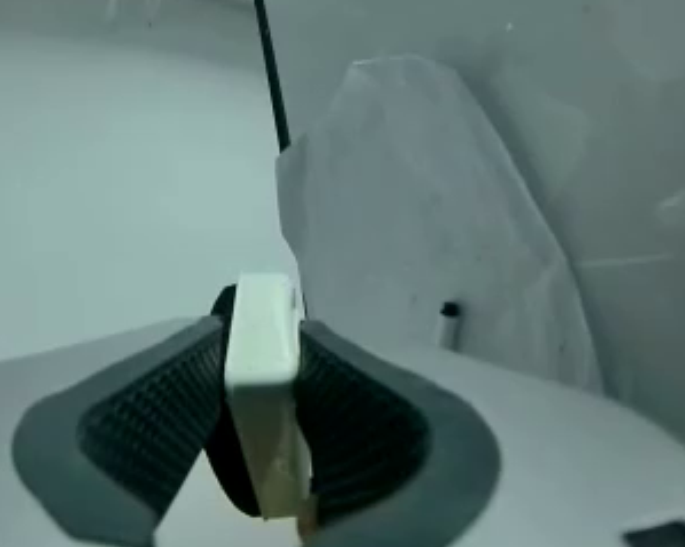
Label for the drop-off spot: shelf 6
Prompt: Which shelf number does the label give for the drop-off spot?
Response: The label gives shelf 6.

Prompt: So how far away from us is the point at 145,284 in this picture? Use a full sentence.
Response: In this image, the depth of the point at 145,284 is roughly 129 centimeters.

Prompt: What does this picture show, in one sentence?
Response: A gripper holds a white and black object in front of a pale sheet and a small white cylinder with a black tip.

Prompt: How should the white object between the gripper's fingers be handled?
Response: Keep a steady, gentle grip on its sides so that it doesn't slip out.

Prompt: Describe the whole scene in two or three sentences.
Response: Two dark, ridged gripper fingers hold a white block-shaped object with a black part beside it. Behind them, a pale, flat sheet that looks like cloth or paper lies on a grey surface, next to a large whitish area. A small white cylinder with a black end is also visible, and the whole image has a cool, greenish tint.

